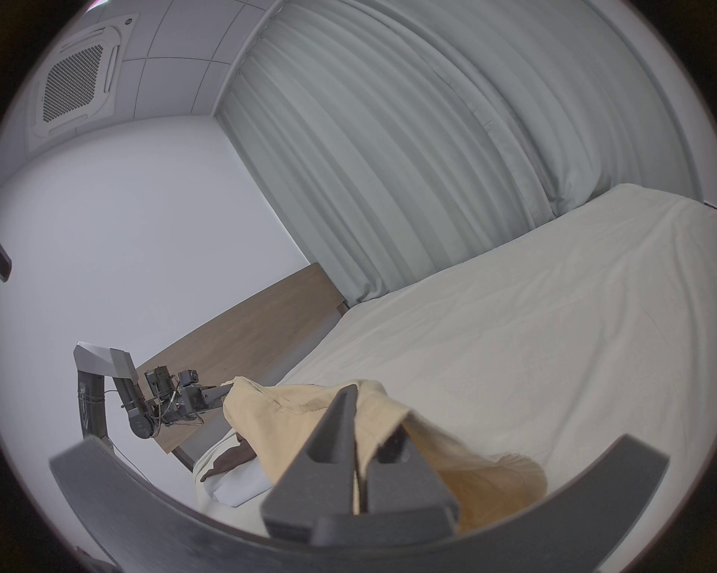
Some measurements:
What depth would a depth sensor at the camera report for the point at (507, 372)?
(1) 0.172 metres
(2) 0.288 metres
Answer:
(2)
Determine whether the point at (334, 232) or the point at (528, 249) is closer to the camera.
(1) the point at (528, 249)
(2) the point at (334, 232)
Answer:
(1)
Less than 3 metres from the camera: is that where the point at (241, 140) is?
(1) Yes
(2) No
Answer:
(1)
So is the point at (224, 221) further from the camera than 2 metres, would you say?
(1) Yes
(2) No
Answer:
(2)
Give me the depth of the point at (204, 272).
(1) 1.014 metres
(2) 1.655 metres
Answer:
(1)
